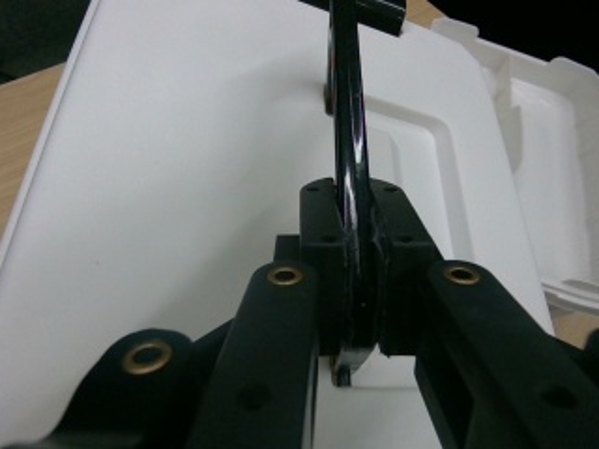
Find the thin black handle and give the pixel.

(349, 141)

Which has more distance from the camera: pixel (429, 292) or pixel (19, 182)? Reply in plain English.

Of pixel (19, 182) and pixel (429, 292), the one sitting further away is pixel (19, 182).

